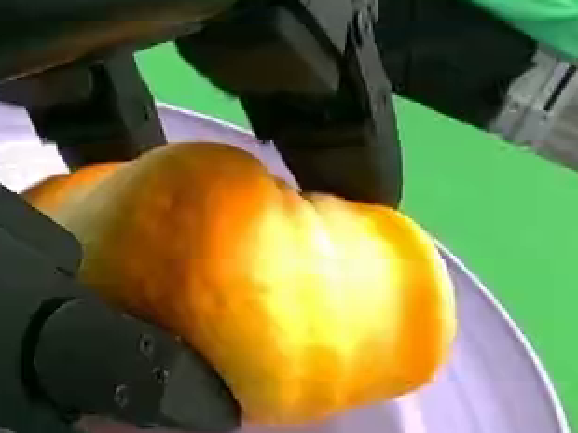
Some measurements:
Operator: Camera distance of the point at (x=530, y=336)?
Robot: Around 28.8 cm.
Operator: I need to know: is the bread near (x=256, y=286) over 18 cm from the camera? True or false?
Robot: False
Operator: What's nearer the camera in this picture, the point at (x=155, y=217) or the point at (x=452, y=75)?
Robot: The point at (x=155, y=217) sits closer.
